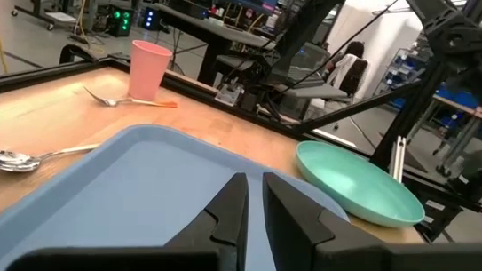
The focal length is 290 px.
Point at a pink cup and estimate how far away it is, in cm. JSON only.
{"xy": [150, 54], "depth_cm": 55.8}
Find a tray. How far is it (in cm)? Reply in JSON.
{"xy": [121, 201], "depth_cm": 32.2}
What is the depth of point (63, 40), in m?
3.602
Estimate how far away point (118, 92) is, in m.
0.593
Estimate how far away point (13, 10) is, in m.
3.911
